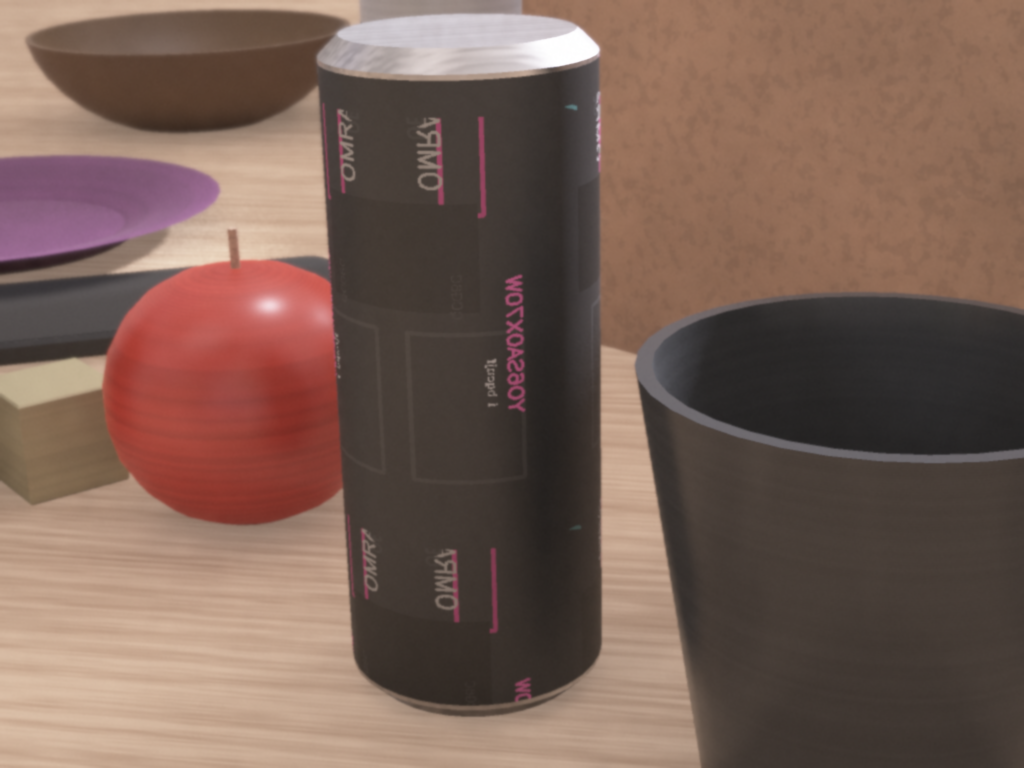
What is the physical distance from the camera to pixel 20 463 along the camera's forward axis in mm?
442

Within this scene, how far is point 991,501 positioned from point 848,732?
0.159 ft

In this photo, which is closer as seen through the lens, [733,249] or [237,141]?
[733,249]

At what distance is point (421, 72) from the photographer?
0.956ft

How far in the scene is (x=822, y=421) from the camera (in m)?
0.329

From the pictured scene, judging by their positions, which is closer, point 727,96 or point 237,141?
point 727,96

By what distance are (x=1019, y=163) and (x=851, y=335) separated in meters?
0.137

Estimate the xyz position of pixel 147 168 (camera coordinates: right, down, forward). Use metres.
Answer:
(-0.167, -0.098, 0.766)

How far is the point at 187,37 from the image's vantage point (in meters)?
1.014

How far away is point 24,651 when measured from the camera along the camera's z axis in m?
0.368

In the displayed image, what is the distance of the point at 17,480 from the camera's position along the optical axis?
0.447m

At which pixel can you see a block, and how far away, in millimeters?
(55, 432), 441 millimeters

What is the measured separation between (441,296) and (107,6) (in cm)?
124.1

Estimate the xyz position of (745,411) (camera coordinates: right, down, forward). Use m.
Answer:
(0.045, 0.005, 0.323)

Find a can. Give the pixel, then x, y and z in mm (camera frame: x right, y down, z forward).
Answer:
(467, 353), at (-8, -6, 308)

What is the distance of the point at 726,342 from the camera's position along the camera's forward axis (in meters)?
0.318

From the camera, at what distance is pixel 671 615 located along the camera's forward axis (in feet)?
1.239

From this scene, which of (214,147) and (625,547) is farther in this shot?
(214,147)

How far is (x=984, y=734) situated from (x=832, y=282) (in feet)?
0.759
